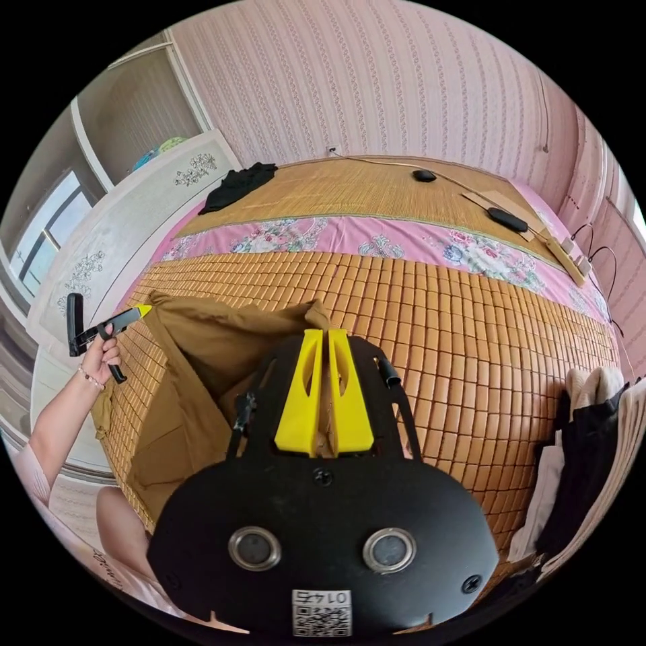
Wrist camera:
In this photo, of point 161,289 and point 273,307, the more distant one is point 161,289.
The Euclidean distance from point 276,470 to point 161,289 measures 34 inches.
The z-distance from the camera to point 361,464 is 2 inches.
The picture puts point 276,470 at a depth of 2 inches.
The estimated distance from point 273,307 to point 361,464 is 15 inches.
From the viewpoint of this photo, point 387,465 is 2 inches away.
